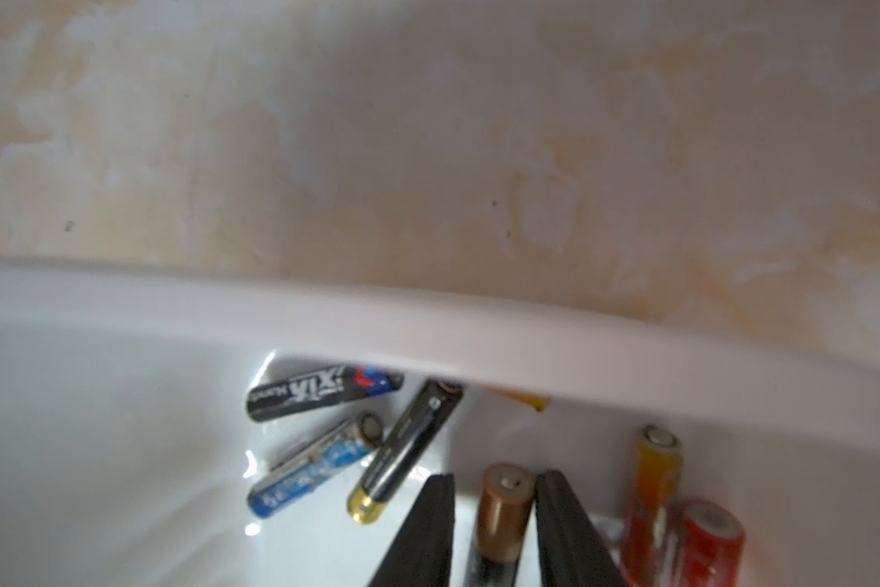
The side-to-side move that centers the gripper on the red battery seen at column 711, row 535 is 48 millimeters to the right.
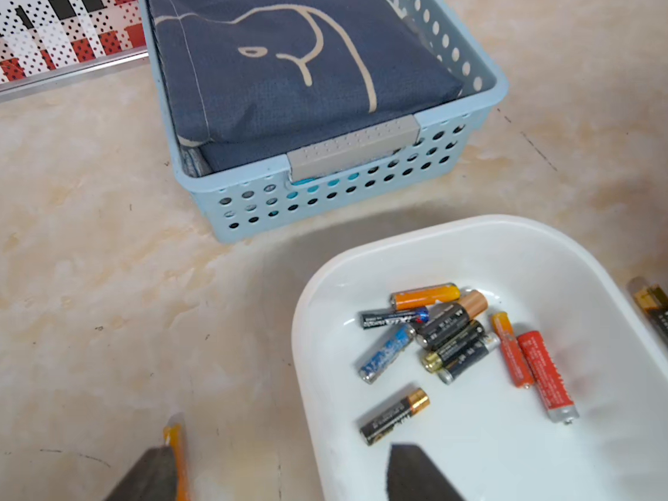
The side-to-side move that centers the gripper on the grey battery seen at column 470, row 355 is 116 millimeters to the right.
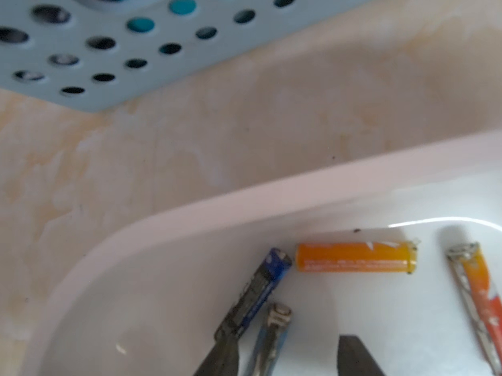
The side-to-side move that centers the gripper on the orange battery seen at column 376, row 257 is 33 millimeters to the right.
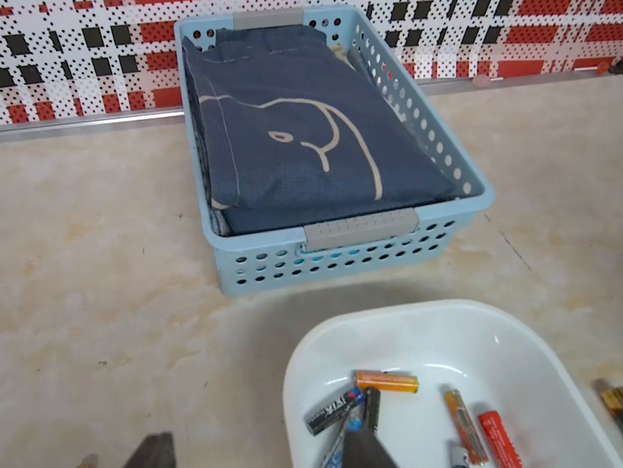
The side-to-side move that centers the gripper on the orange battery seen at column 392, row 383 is 95 millimeters to the right.
